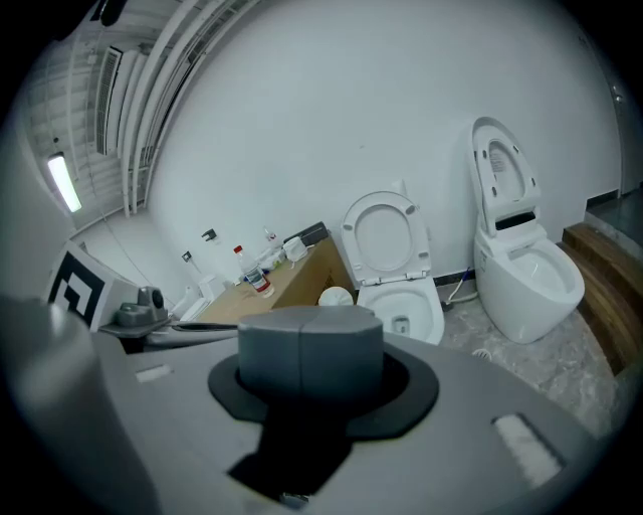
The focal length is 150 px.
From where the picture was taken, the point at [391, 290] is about 67.7 cm away.
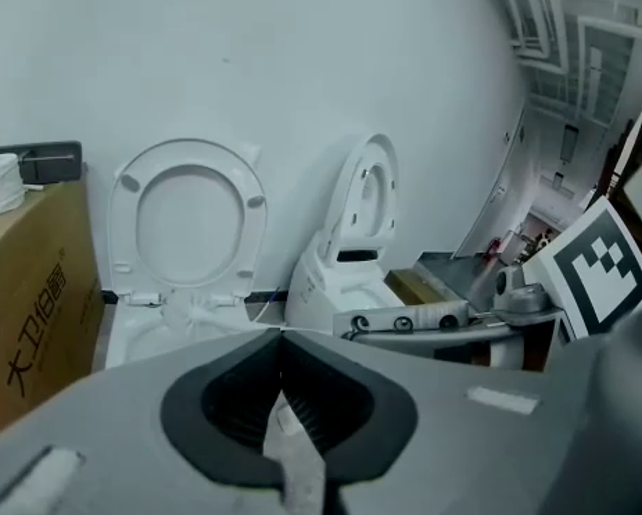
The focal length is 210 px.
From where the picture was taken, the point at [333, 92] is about 64.6 cm away.
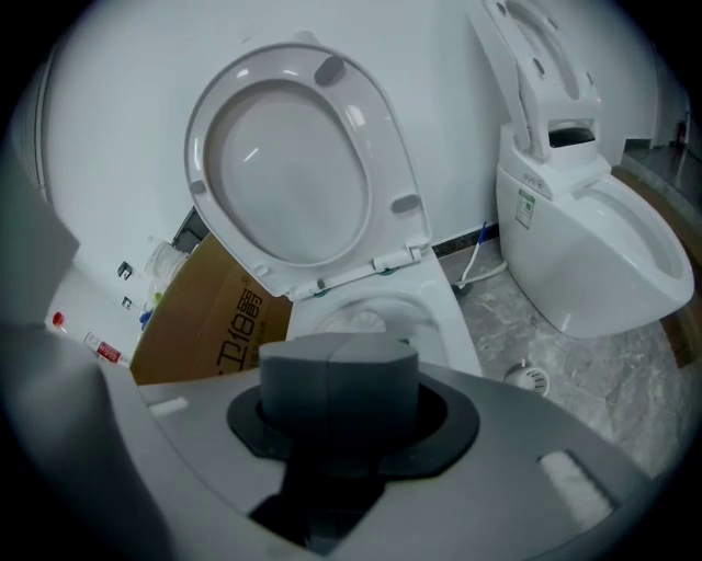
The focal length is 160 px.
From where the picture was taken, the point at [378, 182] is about 20.1 cm away.
